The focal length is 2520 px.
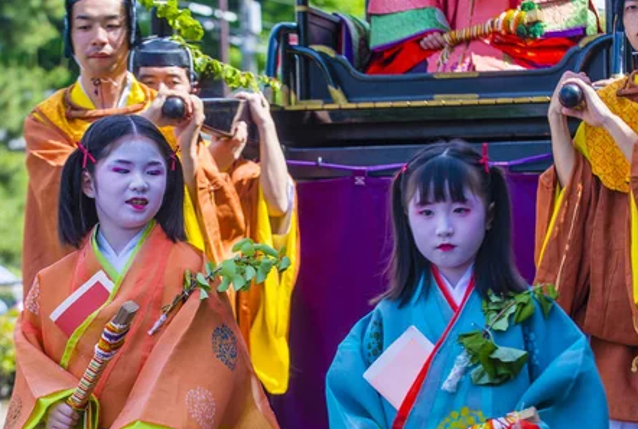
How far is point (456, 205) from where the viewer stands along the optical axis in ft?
22.3

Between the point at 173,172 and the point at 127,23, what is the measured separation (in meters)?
2.13

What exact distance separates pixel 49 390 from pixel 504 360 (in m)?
1.39

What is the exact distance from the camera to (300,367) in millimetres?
10880

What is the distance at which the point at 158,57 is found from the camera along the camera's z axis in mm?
9975

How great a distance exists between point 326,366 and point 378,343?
3.78 meters

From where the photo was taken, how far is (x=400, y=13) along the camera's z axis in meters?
11.7

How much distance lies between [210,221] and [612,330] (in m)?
1.91

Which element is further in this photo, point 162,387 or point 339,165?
point 339,165

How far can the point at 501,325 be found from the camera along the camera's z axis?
21.7 feet

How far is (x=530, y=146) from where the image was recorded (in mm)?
10281

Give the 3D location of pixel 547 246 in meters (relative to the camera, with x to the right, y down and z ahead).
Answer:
(0.78, 0.11, 8.62)

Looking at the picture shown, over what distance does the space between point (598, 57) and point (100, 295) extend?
3.69m

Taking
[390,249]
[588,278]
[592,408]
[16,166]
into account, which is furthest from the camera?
[16,166]

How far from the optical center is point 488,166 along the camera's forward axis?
7.04m

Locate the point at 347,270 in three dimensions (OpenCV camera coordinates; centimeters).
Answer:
(12, 24, 1064)

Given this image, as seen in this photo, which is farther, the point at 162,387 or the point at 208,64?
the point at 208,64

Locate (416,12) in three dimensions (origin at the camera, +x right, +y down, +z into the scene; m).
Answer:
(0.45, -0.94, 11.67)

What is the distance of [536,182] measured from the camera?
10155mm

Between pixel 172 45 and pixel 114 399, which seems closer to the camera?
pixel 114 399

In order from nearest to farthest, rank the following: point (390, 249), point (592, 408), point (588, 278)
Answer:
point (592, 408) → point (588, 278) → point (390, 249)

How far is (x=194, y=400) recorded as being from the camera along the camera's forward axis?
7.10 metres

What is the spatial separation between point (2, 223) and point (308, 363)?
129ft
